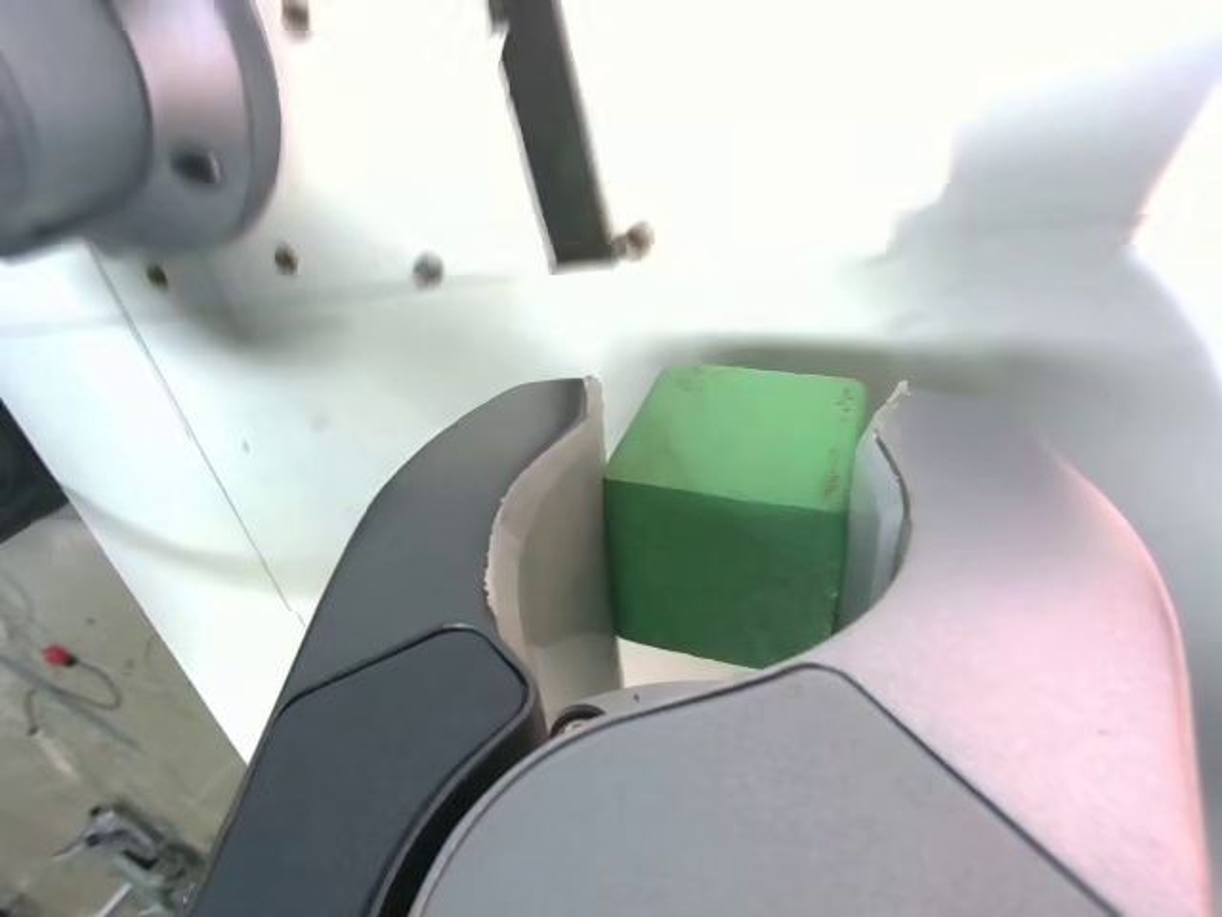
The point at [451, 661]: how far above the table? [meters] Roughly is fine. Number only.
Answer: 0.14
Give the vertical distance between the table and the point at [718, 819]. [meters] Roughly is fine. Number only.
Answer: 0.15
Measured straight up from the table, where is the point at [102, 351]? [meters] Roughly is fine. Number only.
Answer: 0.00
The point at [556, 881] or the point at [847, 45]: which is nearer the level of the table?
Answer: point at [847, 45]
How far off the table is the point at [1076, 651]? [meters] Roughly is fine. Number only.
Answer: 0.13
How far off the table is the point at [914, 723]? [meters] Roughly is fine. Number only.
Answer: 0.14
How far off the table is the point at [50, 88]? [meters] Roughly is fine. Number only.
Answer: 0.05
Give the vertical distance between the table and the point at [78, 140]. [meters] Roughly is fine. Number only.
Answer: 0.04
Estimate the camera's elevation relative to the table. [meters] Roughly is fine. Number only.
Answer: 0.18
